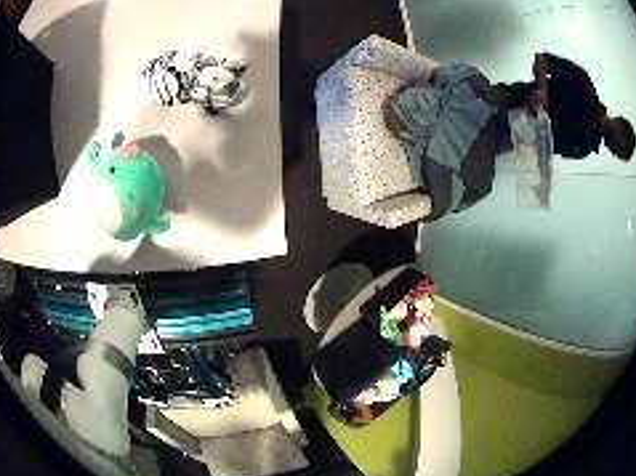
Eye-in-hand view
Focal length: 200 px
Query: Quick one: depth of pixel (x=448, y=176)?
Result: 84.9 centimetres
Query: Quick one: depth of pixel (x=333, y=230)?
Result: 137.6 centimetres
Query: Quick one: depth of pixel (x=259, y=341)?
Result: 136.5 centimetres
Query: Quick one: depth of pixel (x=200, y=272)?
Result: 37.5 centimetres
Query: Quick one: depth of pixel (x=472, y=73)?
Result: 61.2 centimetres
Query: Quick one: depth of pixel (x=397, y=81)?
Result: 77.0 centimetres
